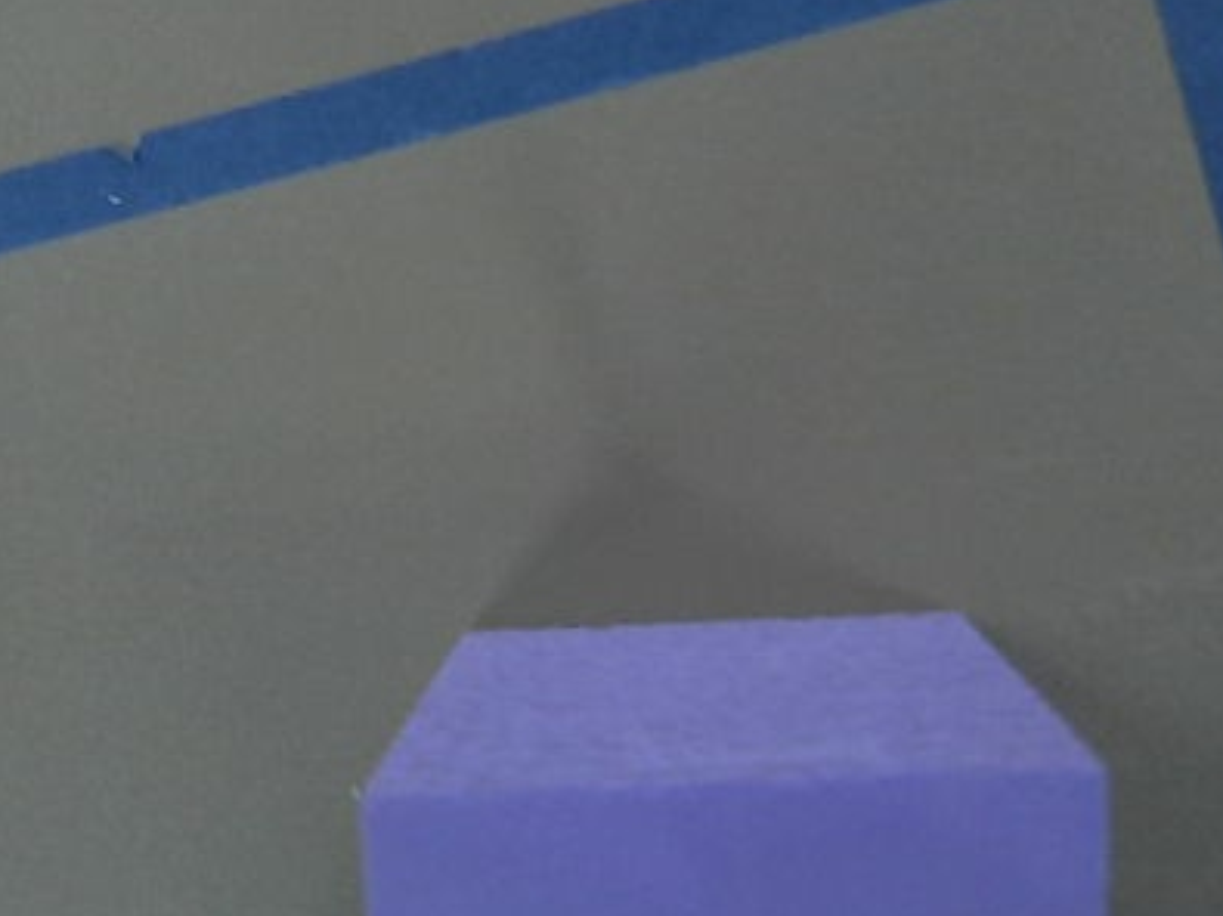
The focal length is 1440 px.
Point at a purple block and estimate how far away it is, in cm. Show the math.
Position in the image: (791, 824)
Edges: (363, 820), (1106, 820)
Apparent size = 1106 − 363 = 743 px
Physical size ≈ 5.8 cm
Depth = focal length × physical size ÷ apparent size = 1440 × 5.8 ÷ 743 = 11.2 cm
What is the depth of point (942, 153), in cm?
17.9
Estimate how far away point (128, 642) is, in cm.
18.2
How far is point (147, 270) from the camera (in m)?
0.182
